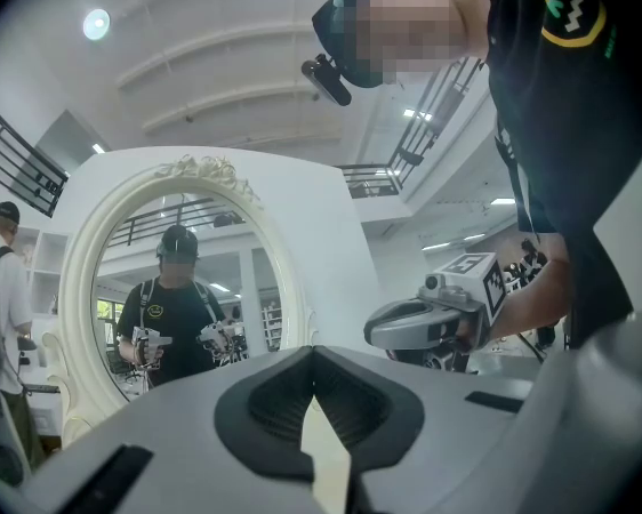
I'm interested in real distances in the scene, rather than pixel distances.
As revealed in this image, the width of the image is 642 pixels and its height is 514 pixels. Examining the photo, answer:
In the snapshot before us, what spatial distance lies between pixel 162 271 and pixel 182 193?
0.677ft

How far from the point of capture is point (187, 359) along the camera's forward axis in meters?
0.270

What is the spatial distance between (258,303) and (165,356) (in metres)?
0.266

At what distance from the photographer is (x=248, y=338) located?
39.8 cm

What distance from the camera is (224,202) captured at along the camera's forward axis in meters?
0.427

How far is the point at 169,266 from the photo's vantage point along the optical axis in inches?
13.29

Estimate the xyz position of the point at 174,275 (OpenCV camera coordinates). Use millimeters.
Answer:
(-363, 44, 341)

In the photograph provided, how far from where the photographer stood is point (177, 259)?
35.1 centimetres

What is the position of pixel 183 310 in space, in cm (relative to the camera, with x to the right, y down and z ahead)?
(-31.6, 12.2, 31.7)

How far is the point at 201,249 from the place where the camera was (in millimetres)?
379

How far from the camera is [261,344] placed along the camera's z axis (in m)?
0.411

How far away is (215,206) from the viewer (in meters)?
0.420
